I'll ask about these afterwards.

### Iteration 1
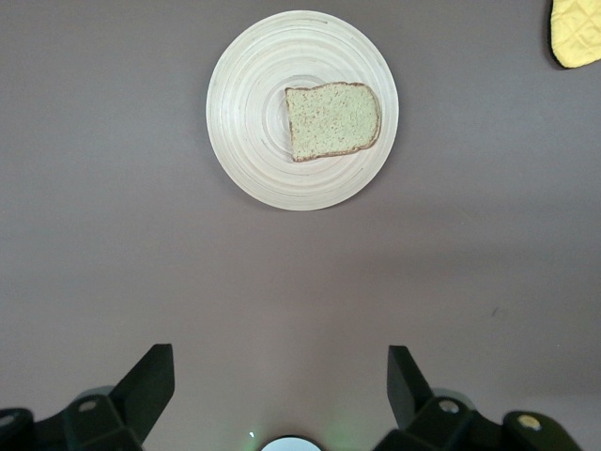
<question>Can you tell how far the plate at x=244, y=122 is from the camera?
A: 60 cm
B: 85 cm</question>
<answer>A</answer>

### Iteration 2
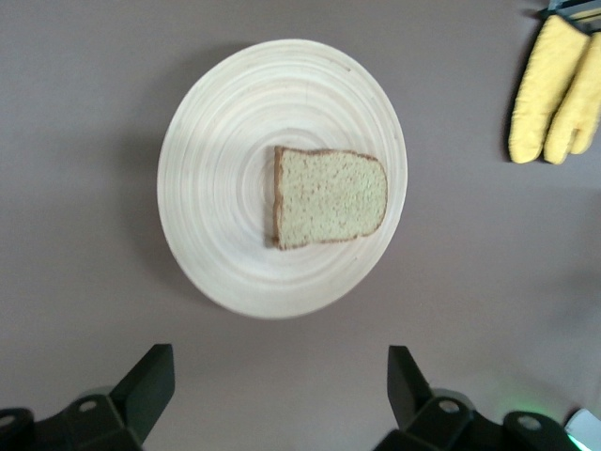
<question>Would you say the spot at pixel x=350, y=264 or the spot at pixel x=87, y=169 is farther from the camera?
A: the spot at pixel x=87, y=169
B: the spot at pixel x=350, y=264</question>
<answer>B</answer>

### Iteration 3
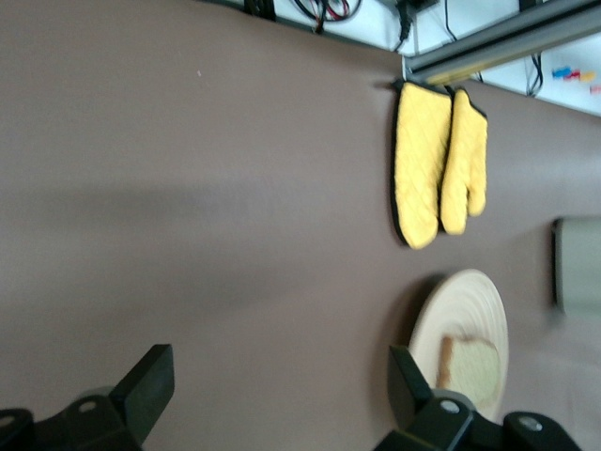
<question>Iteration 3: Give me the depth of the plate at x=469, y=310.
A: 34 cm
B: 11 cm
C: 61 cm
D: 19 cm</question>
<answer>C</answer>
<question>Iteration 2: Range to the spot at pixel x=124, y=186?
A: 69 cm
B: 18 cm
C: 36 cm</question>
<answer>C</answer>
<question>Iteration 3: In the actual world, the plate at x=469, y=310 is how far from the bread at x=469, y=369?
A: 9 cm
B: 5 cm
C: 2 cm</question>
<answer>A</answer>
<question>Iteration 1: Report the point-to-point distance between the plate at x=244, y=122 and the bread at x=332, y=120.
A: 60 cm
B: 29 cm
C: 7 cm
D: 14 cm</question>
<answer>D</answer>
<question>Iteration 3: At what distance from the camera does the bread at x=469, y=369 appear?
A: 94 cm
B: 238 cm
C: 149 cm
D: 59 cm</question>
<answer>D</answer>
